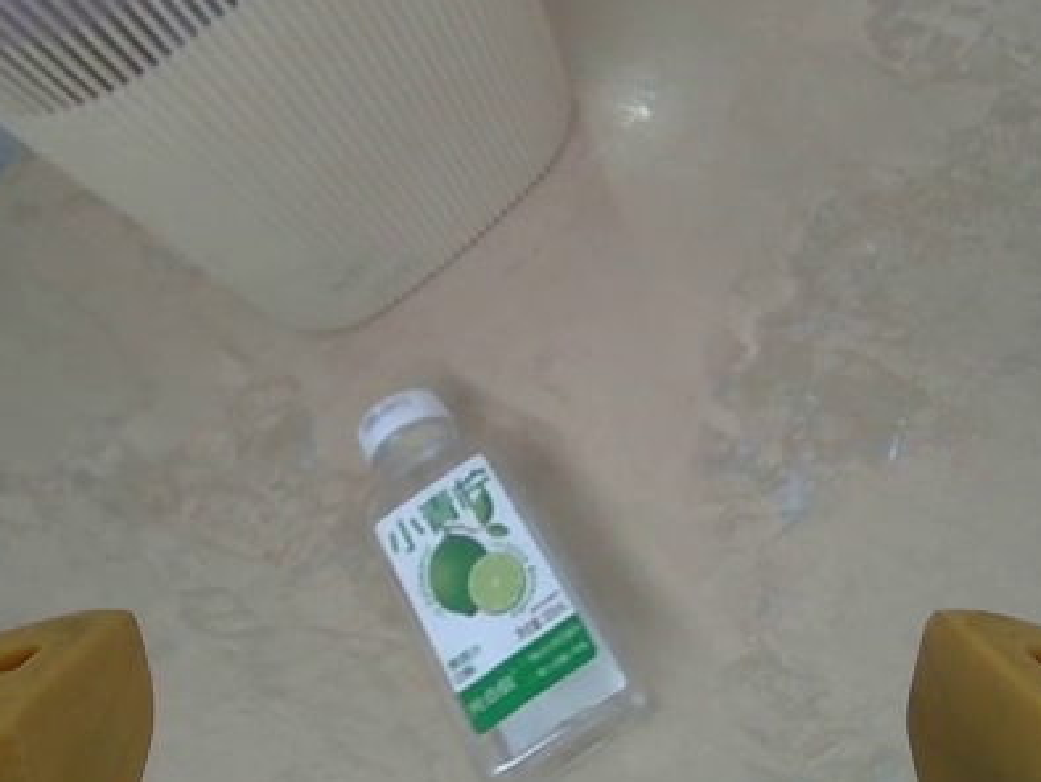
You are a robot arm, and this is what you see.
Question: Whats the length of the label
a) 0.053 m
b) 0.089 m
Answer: b)

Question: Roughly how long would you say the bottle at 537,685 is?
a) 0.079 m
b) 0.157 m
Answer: b)

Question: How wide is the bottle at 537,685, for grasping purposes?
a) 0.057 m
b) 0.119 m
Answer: a)

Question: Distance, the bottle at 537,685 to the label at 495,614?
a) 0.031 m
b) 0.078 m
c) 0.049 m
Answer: a)

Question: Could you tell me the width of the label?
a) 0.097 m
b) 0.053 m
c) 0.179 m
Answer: b)

